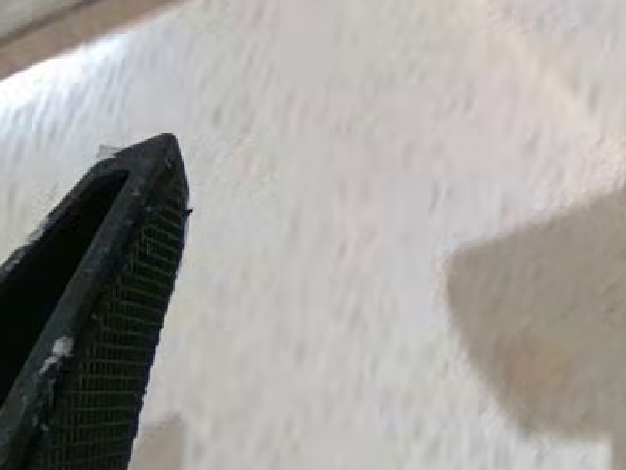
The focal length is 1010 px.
- distance camera to the spot at (258, 410) (centimeters): 24.8
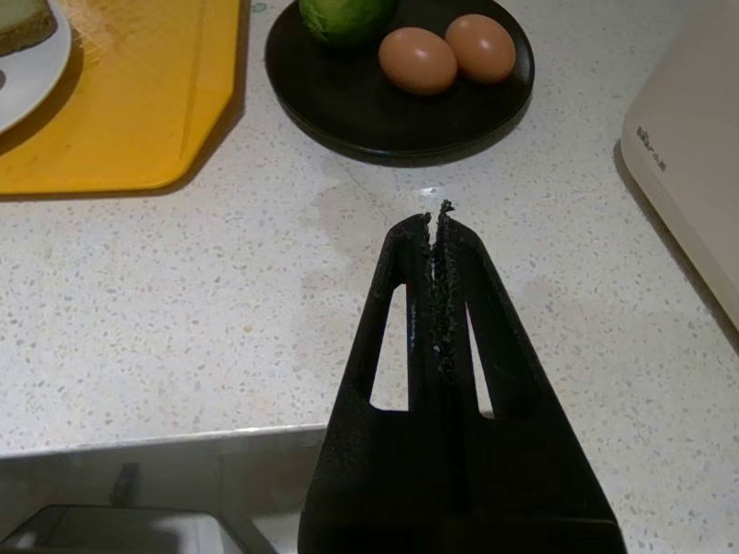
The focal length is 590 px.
- distance camera to the black plate at (353, 109) (centimeters): 42.8
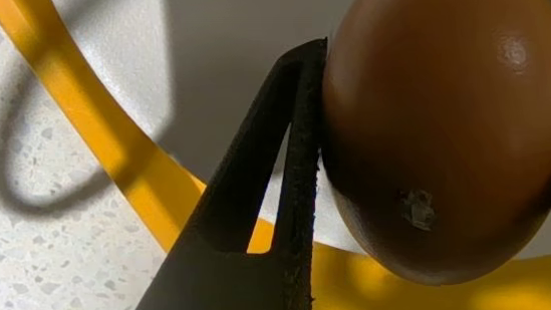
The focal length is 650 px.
- distance camera to the spot at (314, 39) (centimeters): 13.6
